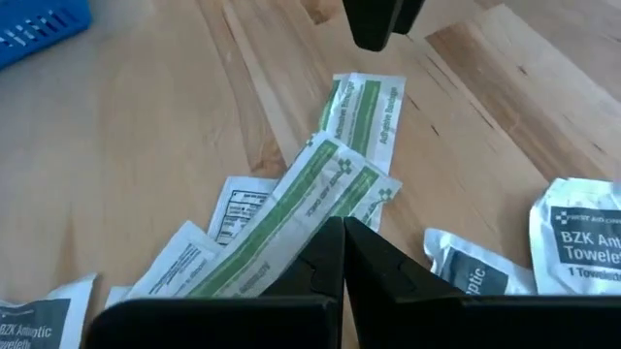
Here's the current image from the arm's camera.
farther from camera: the surface at x=507, y=122 than the surface at x=604, y=210?
Answer:
Yes.
By what amount is the surface at x=114, y=34 deeper than the surface at x=379, y=93? Use inches. Just the number.
Answer:
2.5
Which is at a greater distance from the camera, the surface at x=578, y=293 or the surface at x=429, y=56?
Answer:
surface at x=429, y=56
Which is farther away in this picture, the green-and-white strip packet seen at x=315, y=198 or the surface at x=97, y=129?
Answer:
surface at x=97, y=129
